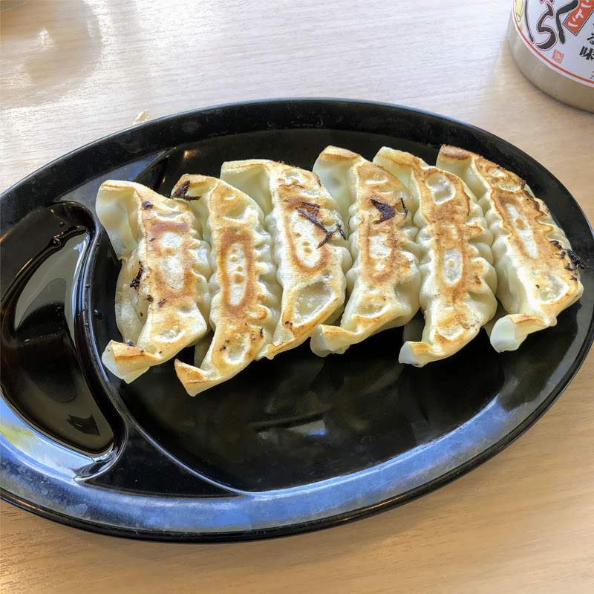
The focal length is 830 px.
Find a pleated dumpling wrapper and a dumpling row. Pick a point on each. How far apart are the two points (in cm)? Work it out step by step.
Pleated dumpling wrapper: pixel (232, 281), depth ≈ 30.9 cm
Dumpling row: pixel (327, 258), depth ≈ 31.1 cm
Offset across the image ≈ 3.7 cm
Depth offset = 31.1 - 30.9 = 0.2 cm
Total distance = sqrt(offset across the image^2 + depth offset^2) = sqrt(3.7^2 + 0.2^2) = 3.7 cm
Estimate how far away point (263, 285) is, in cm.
31.0
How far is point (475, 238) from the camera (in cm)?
32.2
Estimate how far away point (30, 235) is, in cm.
33.7
